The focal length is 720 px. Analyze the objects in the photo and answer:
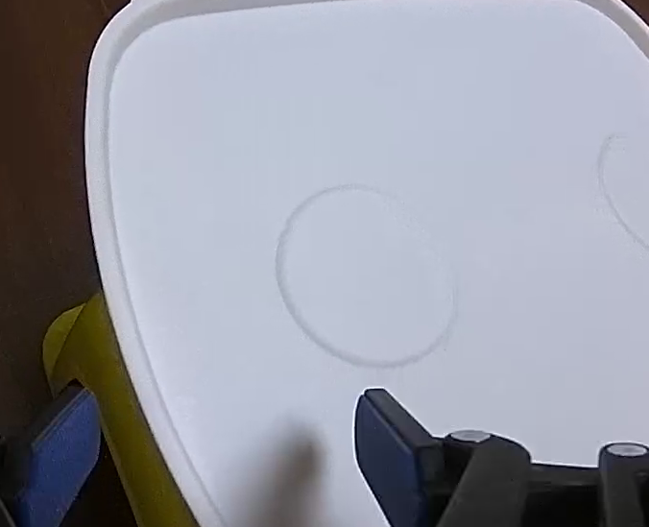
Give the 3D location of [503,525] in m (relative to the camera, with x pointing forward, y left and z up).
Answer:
(0.080, -0.022, -0.031)

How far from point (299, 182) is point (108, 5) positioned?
1.699 feet

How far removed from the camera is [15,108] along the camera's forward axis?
541 millimetres

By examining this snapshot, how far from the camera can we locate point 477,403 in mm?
179

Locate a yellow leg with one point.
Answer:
(153, 476)

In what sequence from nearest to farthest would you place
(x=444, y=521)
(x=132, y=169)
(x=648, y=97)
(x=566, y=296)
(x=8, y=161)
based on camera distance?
(x=444, y=521)
(x=132, y=169)
(x=566, y=296)
(x=648, y=97)
(x=8, y=161)

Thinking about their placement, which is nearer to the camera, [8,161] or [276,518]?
[276,518]

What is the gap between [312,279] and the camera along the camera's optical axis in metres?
0.176

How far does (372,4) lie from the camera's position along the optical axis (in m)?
0.222

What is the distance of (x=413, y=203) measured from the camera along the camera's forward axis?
196 mm

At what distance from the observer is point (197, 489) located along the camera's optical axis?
0.143 m

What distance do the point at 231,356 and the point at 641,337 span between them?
12.9 cm

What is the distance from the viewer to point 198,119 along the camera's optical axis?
18.4 centimetres

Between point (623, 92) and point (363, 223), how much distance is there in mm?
135

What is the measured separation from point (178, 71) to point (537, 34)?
13.6cm

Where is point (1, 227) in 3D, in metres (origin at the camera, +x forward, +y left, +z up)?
(0.498, 0.240, 0.026)

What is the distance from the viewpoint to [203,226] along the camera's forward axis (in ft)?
0.565

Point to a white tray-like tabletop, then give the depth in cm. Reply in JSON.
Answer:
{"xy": [421, 111], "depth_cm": 21.0}

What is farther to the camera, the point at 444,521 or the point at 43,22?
the point at 43,22
